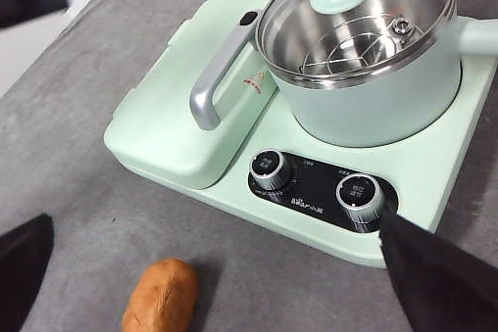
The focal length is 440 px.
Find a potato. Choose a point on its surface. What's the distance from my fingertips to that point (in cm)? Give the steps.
Where the fingertips would meet: pixel (219, 227), depth ≈ 12.3 cm
Potato: pixel (162, 308), depth ≈ 38.3 cm
Ahead = object depth − fingertip depth = 38.3 − 12.3 = 26.0 cm
Right of the fingertips ≈ -4.7 cm
Down from the fingertips ≈ 13.3 cm
Total distance = √(ahead² + right² + down²) = √(26.0² + (-4.7)² + 13.3²) = 29.6 cm
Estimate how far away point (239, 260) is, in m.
0.431
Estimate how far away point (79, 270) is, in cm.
51.6
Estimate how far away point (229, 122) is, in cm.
43.0
